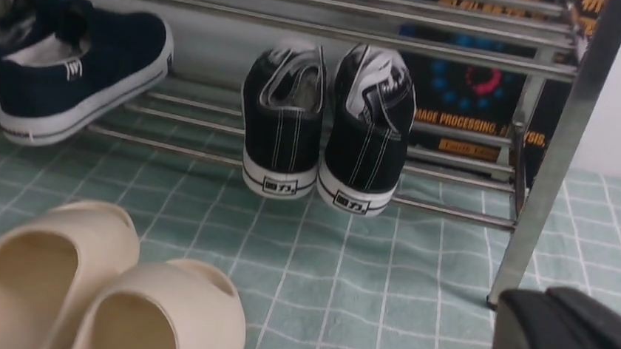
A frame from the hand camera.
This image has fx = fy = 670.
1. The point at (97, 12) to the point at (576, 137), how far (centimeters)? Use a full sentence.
The point at (576, 137) lies at a distance from the point at (97, 12) of about 49.1 centimeters.
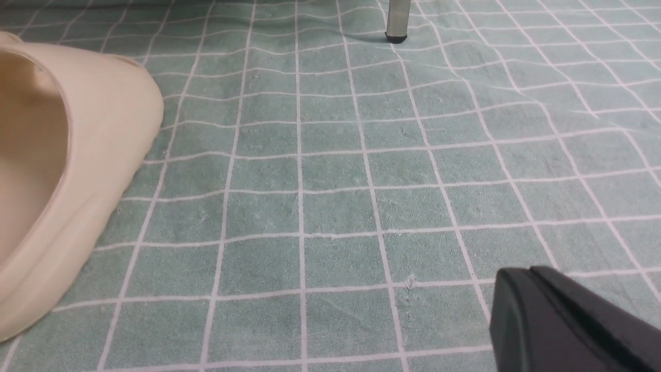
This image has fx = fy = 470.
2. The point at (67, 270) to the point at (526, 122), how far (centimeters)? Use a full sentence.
The point at (526, 122) lies at a distance from the point at (67, 270) of about 33.2 centimeters.
